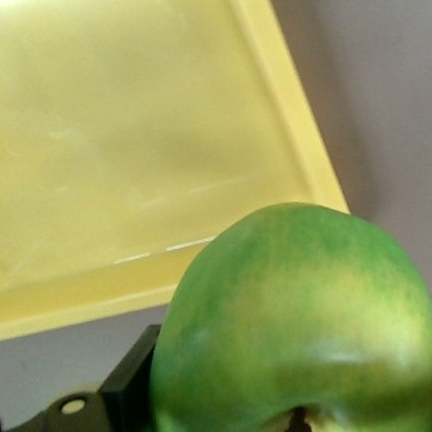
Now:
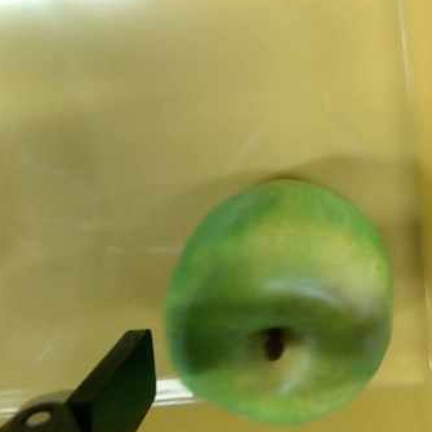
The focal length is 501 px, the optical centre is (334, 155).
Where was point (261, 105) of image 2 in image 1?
[134, 25]
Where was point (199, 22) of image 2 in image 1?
out of view
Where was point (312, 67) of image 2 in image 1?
out of view
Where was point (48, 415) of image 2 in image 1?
on the gripper
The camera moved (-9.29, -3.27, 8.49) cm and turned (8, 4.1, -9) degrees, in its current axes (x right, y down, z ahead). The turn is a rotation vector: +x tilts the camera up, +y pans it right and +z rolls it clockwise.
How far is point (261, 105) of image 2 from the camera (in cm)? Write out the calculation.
Same point in image 1: (134, 25)
Lens distortion: small
Without the rotation = (134, 25) rotated by (-8, -4.1, 9) degrees = (116, 62)
Disparity in x = 116 - 261 = -145 px
Pixels from centre = 116 - 334 = -218 px
Depth = (focal length * move right - pixels from centre * move ahead) / disparity = (501 * (-9.29) - (-218) * 8.49) / (-145) = (-4654.29 - (-1850.82)) / (-145) = -2803.47 / (-145) = 19.3 cm
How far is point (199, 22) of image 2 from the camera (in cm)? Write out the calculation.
Same point in image 1: out of view, so can't triangulate
Depth ~ 18.0 cm
